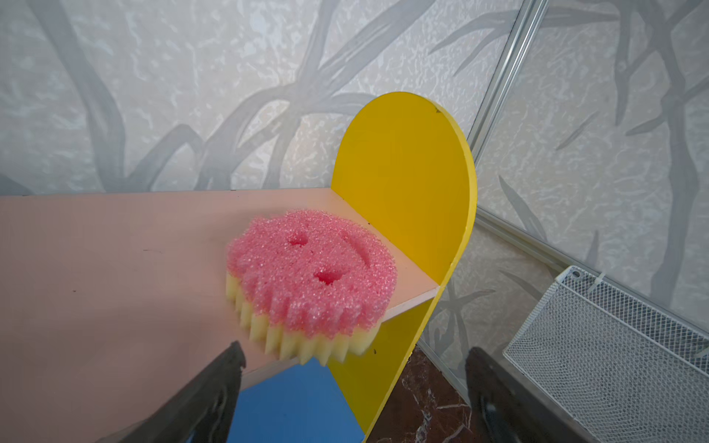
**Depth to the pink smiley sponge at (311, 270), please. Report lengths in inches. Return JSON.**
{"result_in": 5.5}

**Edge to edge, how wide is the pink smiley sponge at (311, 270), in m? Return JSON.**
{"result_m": 0.093}

